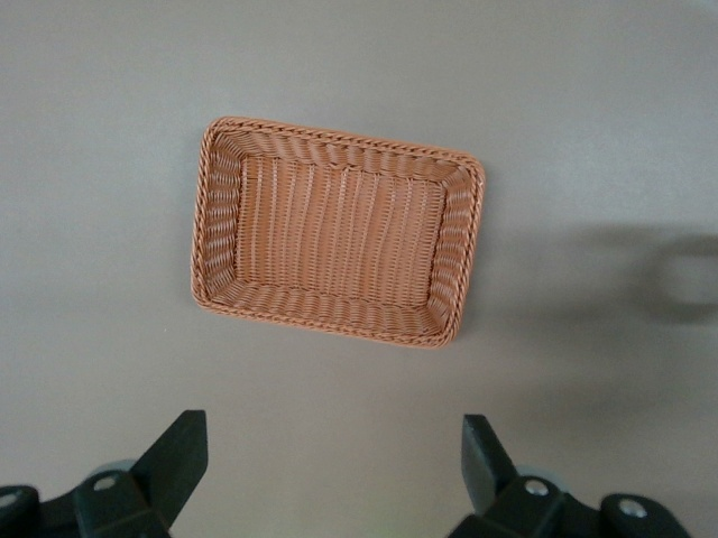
Report the depth value at pixel 539,140. ~21.9 inches
I want to know how far pixel 607,300 is from the camera. ~23.2 inches
I need to know if pixel 597,466 is closer than 50 inches to the camera. (Y/N) Y
